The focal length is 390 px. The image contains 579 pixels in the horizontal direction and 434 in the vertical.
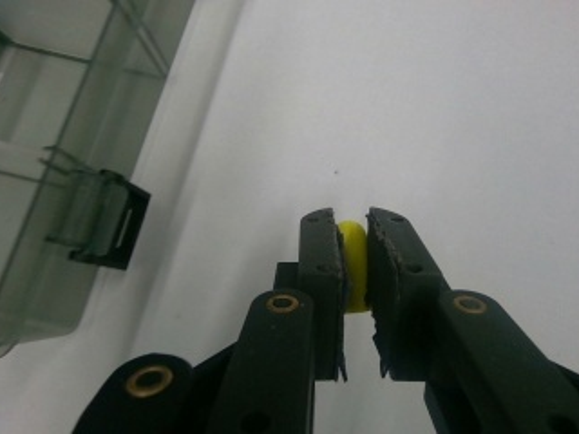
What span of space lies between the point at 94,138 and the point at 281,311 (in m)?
0.079

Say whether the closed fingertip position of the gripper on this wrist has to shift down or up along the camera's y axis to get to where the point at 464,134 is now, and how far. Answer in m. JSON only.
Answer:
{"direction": "up", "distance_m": 0.039}

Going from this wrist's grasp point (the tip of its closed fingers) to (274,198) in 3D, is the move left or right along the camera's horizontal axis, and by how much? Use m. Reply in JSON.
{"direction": "left", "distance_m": 0.023}

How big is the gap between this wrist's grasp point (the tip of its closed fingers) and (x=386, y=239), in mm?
28

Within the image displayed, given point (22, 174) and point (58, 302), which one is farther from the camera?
point (22, 174)

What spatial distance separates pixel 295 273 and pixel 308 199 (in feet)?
0.197

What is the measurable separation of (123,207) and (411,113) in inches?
4.17

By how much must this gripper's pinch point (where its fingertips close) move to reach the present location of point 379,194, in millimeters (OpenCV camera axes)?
(15, -16, 29)

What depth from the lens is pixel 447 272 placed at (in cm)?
13.5

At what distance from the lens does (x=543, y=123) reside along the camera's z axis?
143mm

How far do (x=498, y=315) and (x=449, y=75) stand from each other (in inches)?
4.46

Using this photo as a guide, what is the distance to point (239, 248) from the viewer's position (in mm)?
140

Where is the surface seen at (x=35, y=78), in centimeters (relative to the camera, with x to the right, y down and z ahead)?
(-9.5, -5.2, 15.4)

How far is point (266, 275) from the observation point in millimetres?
138

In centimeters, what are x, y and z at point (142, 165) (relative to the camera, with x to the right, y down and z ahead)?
(-5.3, -1.9, 14.7)

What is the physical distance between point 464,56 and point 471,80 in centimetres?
1.0

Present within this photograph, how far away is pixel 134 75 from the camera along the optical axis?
0.128 meters

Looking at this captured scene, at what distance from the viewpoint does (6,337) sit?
98mm

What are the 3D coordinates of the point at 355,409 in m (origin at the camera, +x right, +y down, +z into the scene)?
(0.022, 0.064, 0.128)

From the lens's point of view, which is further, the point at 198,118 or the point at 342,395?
the point at 198,118

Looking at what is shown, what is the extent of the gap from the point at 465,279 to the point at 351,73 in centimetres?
8.8

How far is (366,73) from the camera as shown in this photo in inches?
5.93

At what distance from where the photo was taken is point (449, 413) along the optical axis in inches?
2.46

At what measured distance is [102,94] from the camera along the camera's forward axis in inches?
4.45
